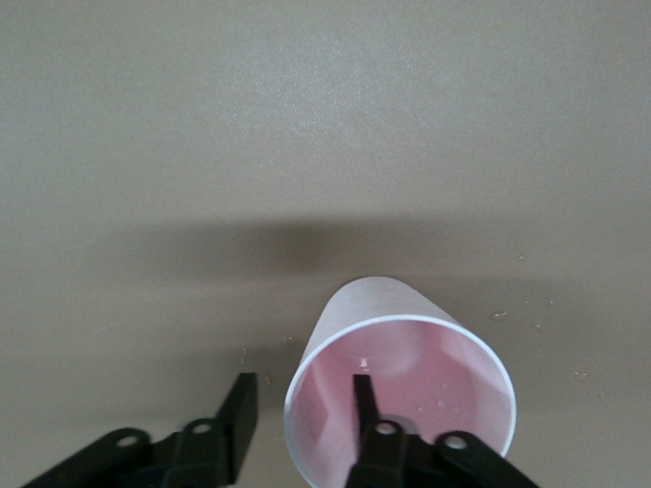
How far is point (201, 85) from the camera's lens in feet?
0.608

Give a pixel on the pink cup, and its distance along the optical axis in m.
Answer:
(399, 390), 0.206 m

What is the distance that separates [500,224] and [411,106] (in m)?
0.075

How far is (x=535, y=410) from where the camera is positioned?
22.4cm

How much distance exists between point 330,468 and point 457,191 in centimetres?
13.8

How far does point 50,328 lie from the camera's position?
0.697ft

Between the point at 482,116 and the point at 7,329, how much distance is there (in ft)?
0.893

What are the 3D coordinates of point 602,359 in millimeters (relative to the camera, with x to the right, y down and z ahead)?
(152, 62, 217)

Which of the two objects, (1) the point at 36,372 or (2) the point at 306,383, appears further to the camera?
(1) the point at 36,372

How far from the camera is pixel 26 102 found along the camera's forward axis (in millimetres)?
187

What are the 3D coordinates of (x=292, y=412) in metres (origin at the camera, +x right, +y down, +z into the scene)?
(-0.014, 0.061, 0.147)

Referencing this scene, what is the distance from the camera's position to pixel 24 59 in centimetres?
18.3

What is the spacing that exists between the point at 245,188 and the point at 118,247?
7.4 centimetres

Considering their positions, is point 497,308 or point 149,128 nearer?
point 149,128

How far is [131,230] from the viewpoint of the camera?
0.201m

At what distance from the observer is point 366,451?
4.05 inches

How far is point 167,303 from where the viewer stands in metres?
0.209
